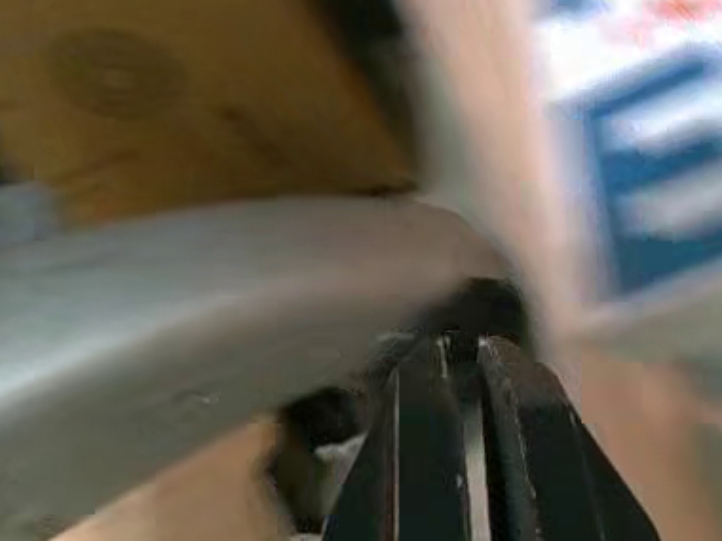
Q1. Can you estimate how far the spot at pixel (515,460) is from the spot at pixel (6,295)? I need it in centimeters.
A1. 17.7

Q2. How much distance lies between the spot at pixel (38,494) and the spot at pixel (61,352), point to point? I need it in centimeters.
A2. 4.9

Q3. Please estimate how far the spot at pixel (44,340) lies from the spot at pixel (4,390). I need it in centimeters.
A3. 1.6

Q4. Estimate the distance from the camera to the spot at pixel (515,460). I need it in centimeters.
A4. 7.8

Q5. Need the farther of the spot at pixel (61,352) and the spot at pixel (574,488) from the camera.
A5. spot at pixel (61,352)

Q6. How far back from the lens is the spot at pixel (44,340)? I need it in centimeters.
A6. 20.8

